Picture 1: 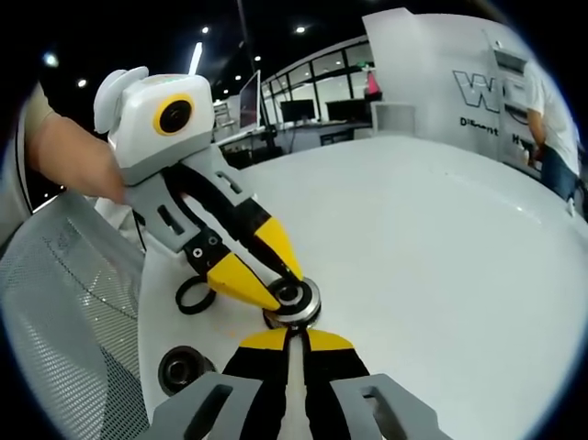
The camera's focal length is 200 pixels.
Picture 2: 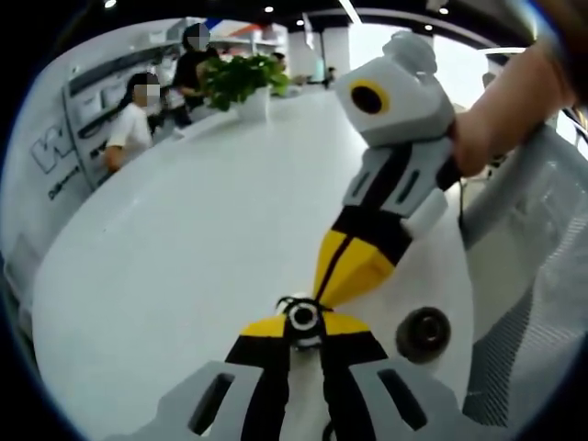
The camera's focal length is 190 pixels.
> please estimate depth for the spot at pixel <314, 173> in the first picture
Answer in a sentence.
The depth is 0.418 metres.
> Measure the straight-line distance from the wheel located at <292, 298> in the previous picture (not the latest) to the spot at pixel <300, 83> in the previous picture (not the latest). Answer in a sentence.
It comes to 4.573 metres.
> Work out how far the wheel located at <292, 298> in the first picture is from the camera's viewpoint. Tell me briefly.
Roughly 0.127 metres from the viewpoint.
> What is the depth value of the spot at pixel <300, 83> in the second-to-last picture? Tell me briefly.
Somewhere near 3.308 metres.
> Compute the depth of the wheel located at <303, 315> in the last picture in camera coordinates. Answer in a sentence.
That's 0.121 metres.
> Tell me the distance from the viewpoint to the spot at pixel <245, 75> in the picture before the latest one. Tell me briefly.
About 3.339 metres.
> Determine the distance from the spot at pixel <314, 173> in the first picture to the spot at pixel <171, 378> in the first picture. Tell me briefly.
Estimated: 0.424 metres.
